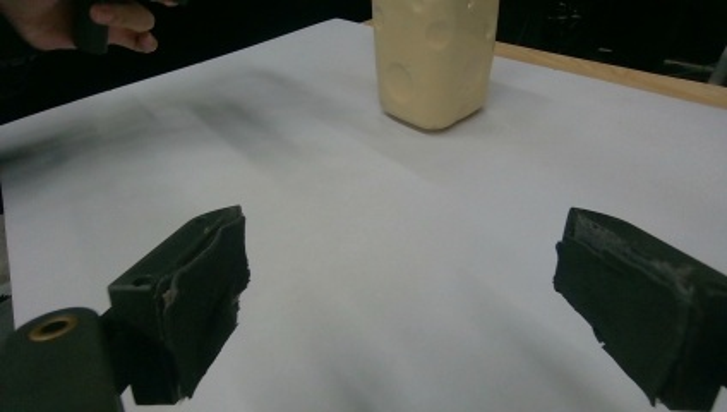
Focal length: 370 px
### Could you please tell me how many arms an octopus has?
Eight arms

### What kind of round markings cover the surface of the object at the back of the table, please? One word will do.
Dimples

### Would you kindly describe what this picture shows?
Two dark gripper jaws reach over a white tabletop toward a cream-coloured object with round dents, with part of a hand visible at the upper left.

### Depth-wise, which is further back, the point at (520,280) or the point at (30,174)?
The point at (30,174), I'd say.

### the point at (438,59) further than 20 inches from cam
Return a boolean.
False

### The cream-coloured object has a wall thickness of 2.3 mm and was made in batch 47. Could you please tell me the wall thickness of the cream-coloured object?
2.3 mm

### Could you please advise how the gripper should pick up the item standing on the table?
Grip its sides gently, keeping it upright

